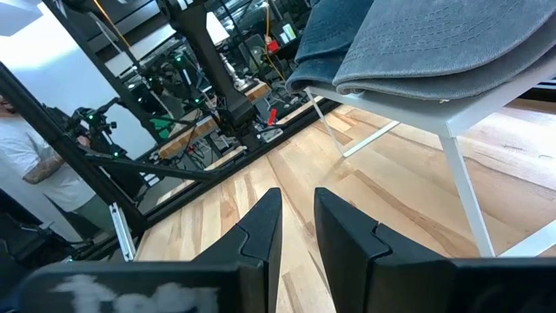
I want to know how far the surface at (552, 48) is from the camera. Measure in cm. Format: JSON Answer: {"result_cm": 16}
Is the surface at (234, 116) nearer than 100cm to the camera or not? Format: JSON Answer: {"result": true}
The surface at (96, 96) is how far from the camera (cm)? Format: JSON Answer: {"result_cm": 231}
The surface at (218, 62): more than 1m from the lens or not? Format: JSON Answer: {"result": false}
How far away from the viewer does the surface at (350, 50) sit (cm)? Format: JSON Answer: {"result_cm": 22}
